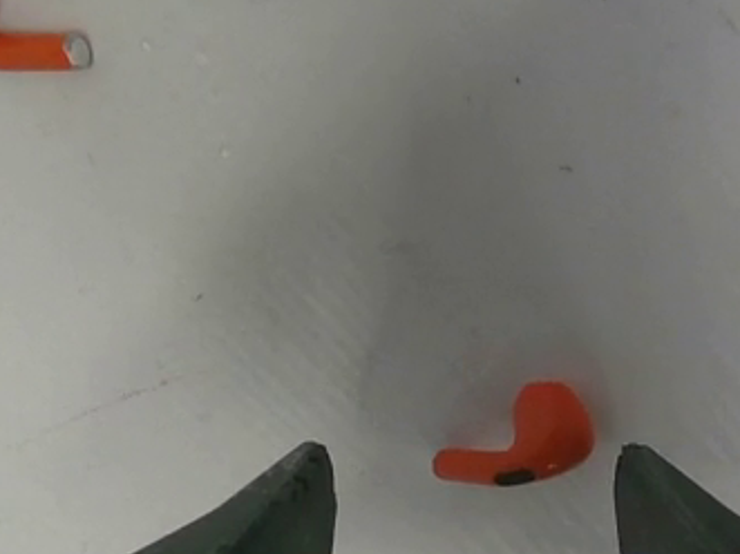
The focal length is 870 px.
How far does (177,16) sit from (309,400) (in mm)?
72

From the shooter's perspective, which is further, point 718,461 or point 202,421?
point 202,421

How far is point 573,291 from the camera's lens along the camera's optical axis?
0.477 feet

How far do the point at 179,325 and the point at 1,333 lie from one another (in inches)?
1.69

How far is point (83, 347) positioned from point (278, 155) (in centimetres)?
6.2

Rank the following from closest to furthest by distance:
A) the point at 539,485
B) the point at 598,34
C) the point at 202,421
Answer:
1. the point at 598,34
2. the point at 539,485
3. the point at 202,421

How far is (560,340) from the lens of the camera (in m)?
0.149

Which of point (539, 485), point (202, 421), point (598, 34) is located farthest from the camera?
point (202, 421)

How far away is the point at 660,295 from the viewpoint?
0.460ft

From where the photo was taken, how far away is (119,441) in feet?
0.624

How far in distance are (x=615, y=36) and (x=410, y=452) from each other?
0.275 feet

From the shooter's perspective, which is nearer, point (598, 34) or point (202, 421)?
point (598, 34)

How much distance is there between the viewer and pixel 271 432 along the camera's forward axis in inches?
6.94

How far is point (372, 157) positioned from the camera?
0.493ft

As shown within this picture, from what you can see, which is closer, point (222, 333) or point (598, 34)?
point (598, 34)

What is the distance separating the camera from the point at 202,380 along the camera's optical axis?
0.583 feet

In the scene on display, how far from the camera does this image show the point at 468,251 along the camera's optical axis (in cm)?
15.0

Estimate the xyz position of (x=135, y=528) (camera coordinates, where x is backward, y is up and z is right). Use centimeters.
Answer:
(-19.8, -5.6, -5.2)

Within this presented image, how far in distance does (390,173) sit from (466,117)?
16mm

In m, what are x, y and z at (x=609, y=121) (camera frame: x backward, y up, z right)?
(-0.135, 0.024, 0.037)

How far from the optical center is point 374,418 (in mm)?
167

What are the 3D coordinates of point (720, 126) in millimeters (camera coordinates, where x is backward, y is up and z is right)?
(-129, 23, 53)
